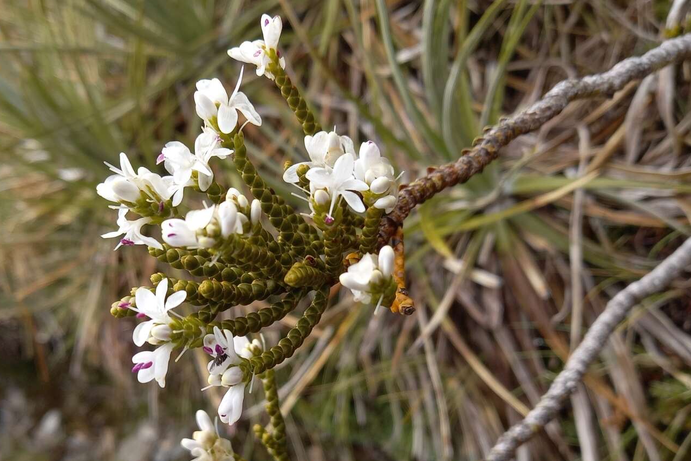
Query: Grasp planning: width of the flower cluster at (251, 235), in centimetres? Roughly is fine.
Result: 5 cm or so.
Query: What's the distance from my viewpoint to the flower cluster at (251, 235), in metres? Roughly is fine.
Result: Estimated at 0.11 m.
